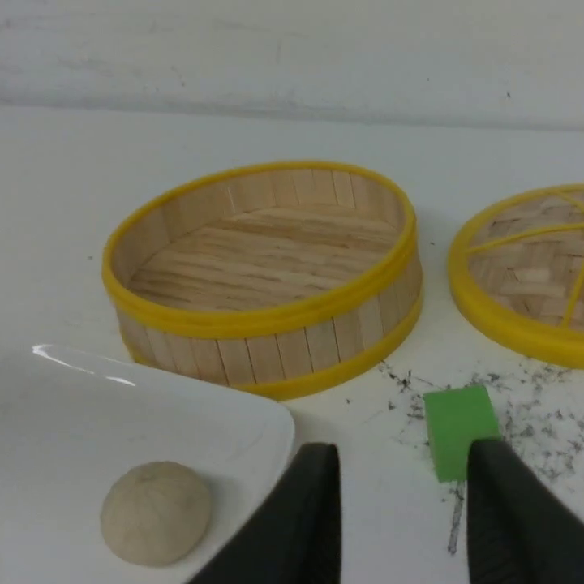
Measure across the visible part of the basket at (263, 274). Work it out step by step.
True size ≈ 19.9 cm
Edge pixels: (113, 304), (419, 261)
Apparent size = √((419 - 113)² + (304 - 261)²) = 309 px
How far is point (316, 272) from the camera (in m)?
0.534
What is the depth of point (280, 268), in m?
0.544
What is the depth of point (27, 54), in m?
0.988
